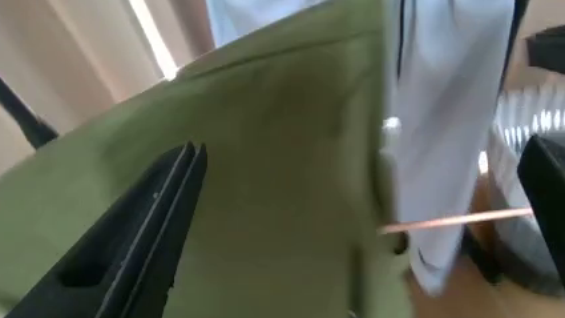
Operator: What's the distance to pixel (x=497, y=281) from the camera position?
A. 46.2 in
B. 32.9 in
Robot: A.
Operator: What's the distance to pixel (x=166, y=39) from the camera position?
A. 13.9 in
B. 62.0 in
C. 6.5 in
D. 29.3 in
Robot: D.
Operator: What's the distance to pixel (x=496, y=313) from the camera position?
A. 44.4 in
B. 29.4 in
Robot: A.
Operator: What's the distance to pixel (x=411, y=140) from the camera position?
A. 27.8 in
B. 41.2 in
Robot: A.
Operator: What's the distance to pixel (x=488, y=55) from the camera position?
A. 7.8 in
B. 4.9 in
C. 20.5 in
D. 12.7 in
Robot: C.
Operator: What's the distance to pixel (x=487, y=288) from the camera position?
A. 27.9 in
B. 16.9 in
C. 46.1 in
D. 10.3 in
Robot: C.
